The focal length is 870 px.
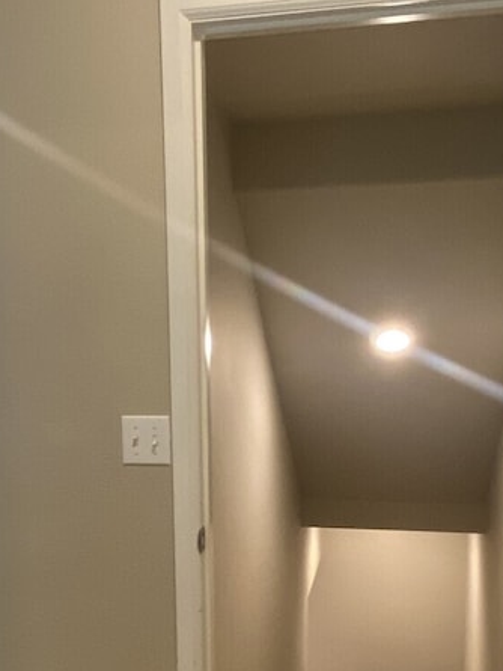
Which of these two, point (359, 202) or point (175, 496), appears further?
point (359, 202)

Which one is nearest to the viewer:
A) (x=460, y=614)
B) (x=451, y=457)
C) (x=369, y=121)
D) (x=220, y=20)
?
(x=220, y=20)

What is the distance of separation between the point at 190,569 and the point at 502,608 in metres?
2.16

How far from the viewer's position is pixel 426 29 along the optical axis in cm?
232

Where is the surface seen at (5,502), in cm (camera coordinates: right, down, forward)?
(-58, 39, 198)

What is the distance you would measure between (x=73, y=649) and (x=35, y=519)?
0.32 meters

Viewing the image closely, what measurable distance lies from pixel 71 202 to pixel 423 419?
223 cm

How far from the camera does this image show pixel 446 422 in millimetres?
3739

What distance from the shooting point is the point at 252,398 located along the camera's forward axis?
3226 millimetres

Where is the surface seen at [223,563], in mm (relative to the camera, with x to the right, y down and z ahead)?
(-90, 741, 2754)

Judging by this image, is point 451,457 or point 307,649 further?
point 307,649

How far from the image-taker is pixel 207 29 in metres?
1.90

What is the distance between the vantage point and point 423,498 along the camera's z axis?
4287 mm

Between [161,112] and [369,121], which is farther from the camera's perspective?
[369,121]

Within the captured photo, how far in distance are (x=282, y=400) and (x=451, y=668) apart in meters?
2.57

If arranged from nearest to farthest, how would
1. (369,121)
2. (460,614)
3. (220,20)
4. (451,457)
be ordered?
(220,20) → (369,121) → (451,457) → (460,614)

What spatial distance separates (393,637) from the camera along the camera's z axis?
17.6ft

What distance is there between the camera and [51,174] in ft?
6.37

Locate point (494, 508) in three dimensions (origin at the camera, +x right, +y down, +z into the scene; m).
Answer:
(1.10, 0.79, 3.90)

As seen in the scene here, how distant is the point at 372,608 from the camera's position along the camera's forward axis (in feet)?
17.7

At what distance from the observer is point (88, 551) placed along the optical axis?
1.95 metres

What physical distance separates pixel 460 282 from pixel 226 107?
103 cm

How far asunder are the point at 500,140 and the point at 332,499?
2.11 meters
